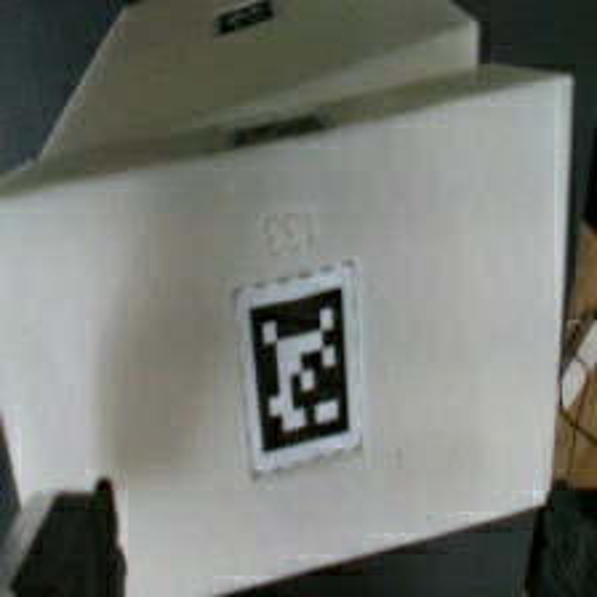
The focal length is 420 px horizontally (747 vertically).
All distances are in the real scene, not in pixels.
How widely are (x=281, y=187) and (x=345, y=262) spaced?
0.016 m

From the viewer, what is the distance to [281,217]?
8.4cm

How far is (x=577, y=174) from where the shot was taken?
0.291 metres

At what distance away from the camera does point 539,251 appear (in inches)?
3.69

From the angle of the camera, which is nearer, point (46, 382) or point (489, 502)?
point (46, 382)

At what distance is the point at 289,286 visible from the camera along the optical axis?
8.7 cm

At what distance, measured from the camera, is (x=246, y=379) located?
0.091m

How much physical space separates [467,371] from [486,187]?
2.4cm

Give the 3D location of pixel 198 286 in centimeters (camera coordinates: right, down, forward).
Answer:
(-2.1, -0.1, 8.5)

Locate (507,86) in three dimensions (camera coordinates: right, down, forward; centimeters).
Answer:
(4.2, -2.4, 8.7)

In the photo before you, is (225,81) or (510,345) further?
(225,81)

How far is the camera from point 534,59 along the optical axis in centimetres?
26.3

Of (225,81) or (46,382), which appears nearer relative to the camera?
(46,382)

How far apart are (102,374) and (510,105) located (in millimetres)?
89

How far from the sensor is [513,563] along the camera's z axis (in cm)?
39.1

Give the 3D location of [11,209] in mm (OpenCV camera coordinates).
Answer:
(-54, -9, 78)

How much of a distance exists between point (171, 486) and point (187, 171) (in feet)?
0.133

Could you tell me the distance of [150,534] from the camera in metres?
0.095

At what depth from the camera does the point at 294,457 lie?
3.80 inches

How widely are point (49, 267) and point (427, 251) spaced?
7.5 centimetres

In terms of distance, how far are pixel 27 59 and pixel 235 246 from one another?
7.73 inches
